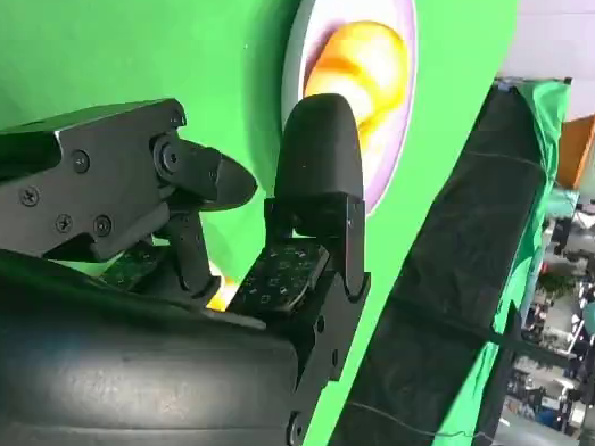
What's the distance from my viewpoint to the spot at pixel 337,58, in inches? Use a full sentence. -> In this image, the depth of the spot at pixel 337,58 is roughly 11.4 inches.
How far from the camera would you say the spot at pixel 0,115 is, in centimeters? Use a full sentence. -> The spot at pixel 0,115 has a depth from the camera of 15.7 centimeters.
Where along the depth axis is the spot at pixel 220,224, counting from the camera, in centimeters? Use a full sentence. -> The z-distance from the camera to the spot at pixel 220,224 is 27.4 centimeters.
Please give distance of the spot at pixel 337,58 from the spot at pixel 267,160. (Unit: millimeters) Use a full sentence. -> The real-world distance between the spot at pixel 337,58 and the spot at pixel 267,160 is approximately 79 millimeters.
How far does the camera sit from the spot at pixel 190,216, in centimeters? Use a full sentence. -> The spot at pixel 190,216 appears at a camera distance of 13.4 centimeters.
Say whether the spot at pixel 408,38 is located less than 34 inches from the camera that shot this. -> Yep.
